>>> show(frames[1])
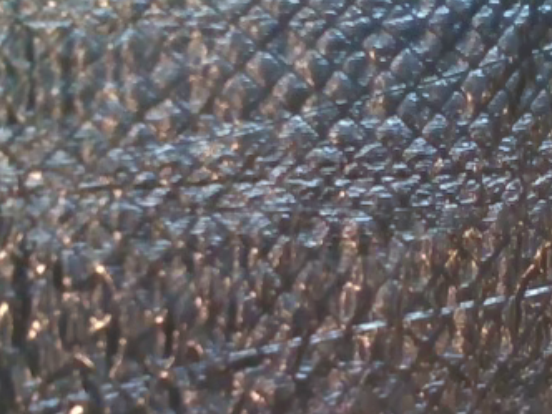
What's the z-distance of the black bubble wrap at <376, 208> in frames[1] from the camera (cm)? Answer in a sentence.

That's 24.6 centimeters.

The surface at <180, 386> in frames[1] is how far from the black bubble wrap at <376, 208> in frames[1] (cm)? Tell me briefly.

Roughly 6.4 centimeters.

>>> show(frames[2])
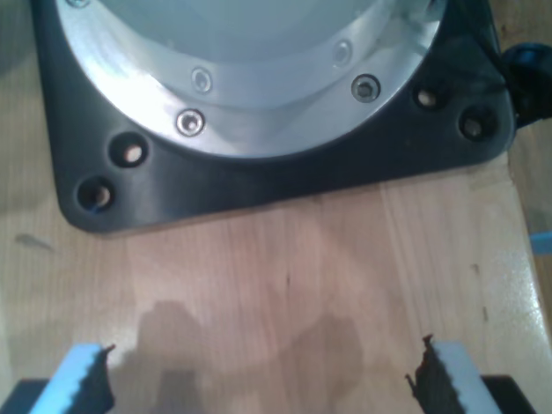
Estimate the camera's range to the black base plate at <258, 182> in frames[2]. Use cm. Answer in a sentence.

I'd say 17.0 centimeters.

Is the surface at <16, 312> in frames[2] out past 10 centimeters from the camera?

yes

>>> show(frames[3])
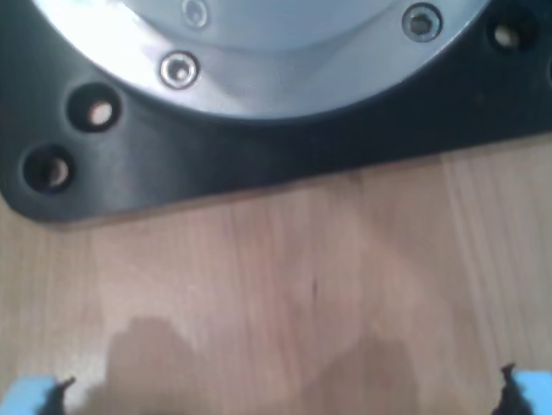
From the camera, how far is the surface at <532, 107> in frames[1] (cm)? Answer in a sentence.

It's roughly 26.3 centimeters from the lens.

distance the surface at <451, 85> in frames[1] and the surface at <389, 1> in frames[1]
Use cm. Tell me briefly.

approx 2.7 centimeters

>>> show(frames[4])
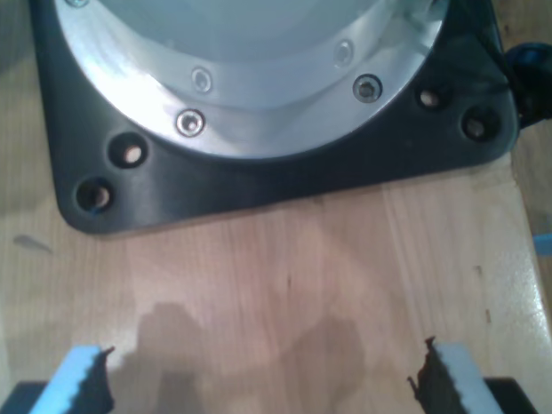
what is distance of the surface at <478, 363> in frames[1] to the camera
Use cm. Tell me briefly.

23.6 centimeters.

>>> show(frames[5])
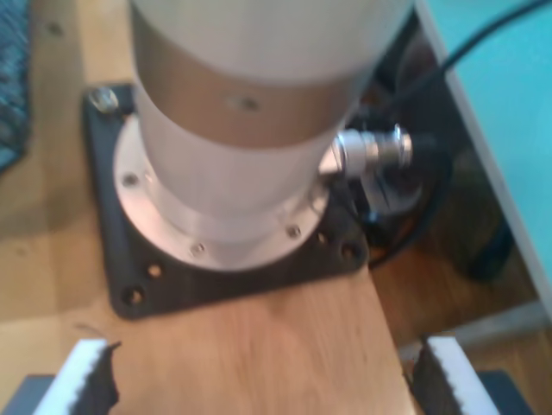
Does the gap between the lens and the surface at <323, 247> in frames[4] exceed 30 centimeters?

no

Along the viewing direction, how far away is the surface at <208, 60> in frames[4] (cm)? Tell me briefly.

Somewhere near 10.7 centimeters.

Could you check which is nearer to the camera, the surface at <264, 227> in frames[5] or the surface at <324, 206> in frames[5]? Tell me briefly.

the surface at <264, 227> in frames[5]

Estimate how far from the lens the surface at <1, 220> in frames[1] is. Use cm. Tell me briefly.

Roughly 23.4 centimeters from the viewpoint.

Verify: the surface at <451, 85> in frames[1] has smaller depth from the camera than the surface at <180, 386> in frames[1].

no

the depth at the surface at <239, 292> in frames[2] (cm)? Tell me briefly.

17.1 centimeters from the camera.

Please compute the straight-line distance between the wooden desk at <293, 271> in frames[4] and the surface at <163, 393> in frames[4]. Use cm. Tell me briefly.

Roughly 5.5 centimeters in a straight line.

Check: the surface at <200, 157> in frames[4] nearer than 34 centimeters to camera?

yes

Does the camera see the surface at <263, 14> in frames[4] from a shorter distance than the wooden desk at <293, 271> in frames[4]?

yes

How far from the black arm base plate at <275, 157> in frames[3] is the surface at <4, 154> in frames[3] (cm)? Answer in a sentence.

My estimate is 6.2 centimeters.

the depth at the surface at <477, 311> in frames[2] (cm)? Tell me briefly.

Looks like 16.9 centimeters.

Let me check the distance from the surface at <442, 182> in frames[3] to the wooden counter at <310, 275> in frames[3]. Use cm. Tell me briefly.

~3.8 centimeters

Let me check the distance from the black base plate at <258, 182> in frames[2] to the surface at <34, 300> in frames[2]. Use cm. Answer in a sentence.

I'd say 8.1 centimeters.

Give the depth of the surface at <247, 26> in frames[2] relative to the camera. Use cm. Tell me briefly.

9.1 centimeters, roughly.

